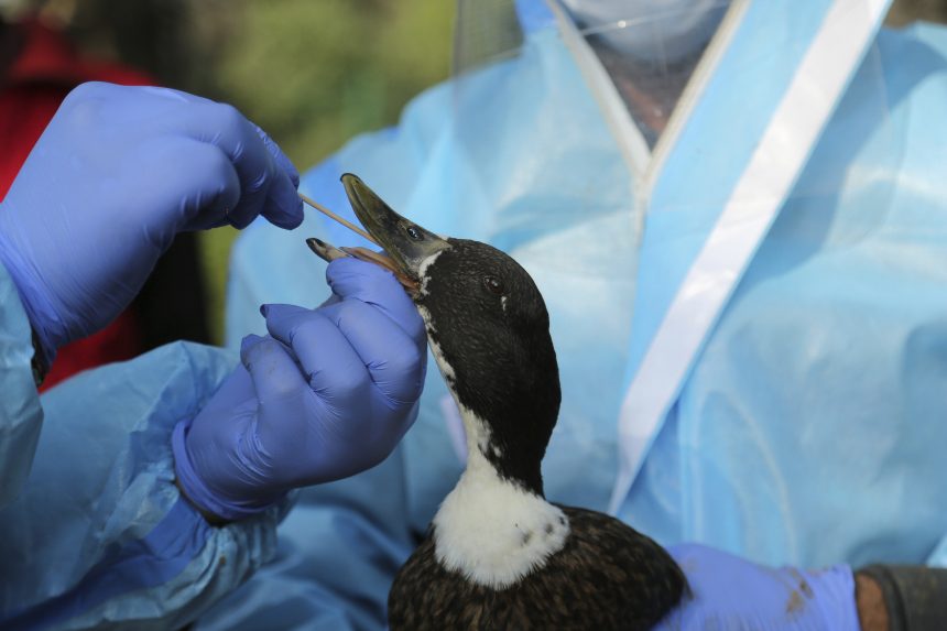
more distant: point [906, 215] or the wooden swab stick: point [906, 215]
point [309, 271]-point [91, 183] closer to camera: point [91, 183]
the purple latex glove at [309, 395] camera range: 69 cm
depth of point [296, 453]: 70 cm
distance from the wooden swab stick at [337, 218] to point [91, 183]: 11 cm
